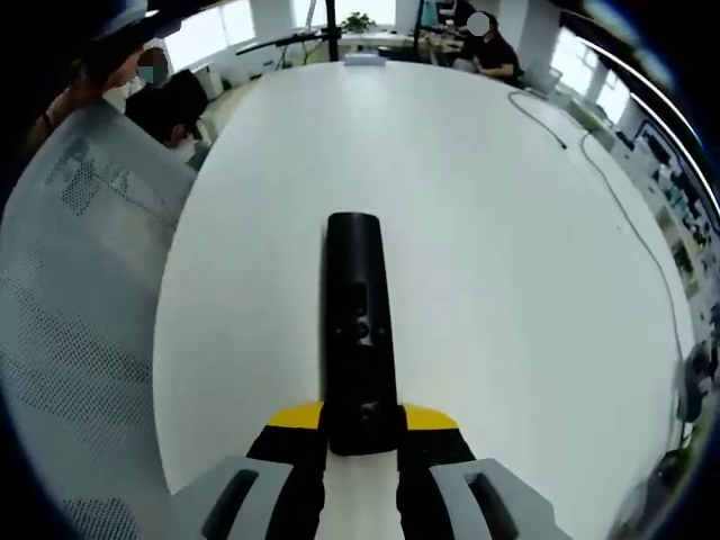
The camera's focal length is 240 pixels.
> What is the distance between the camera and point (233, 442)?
About 109 millimetres.
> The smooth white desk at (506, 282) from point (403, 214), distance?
About 95 millimetres.
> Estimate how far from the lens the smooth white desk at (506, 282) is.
About 153 millimetres.
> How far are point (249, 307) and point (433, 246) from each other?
About 135 millimetres.
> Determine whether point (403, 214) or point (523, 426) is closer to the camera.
Point (523, 426).
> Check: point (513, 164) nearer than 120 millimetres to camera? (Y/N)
N.
